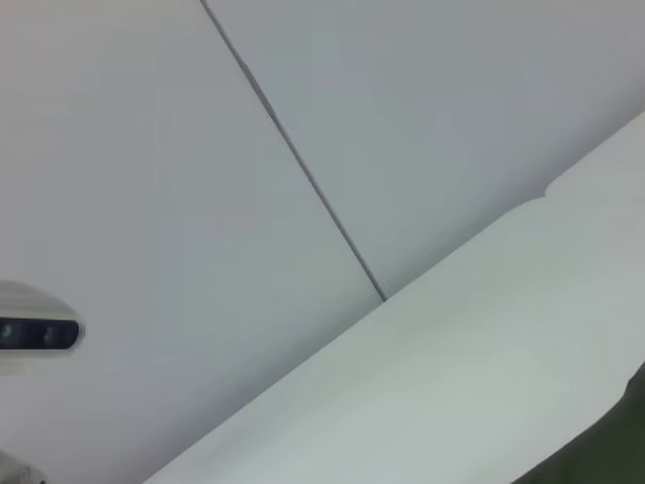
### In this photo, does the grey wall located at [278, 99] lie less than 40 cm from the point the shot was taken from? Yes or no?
no

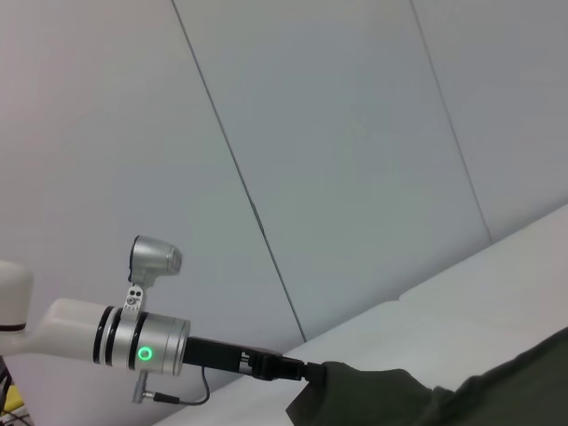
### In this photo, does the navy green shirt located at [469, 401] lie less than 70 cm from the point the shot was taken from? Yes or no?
yes

